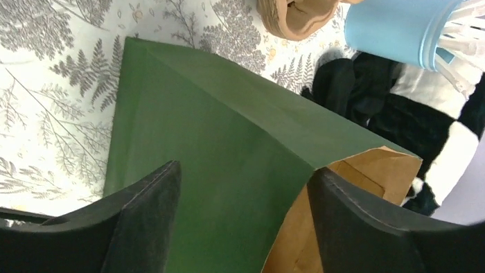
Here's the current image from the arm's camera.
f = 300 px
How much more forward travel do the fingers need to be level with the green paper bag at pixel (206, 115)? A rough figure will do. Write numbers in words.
Four centimetres.

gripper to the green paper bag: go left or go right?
Left.

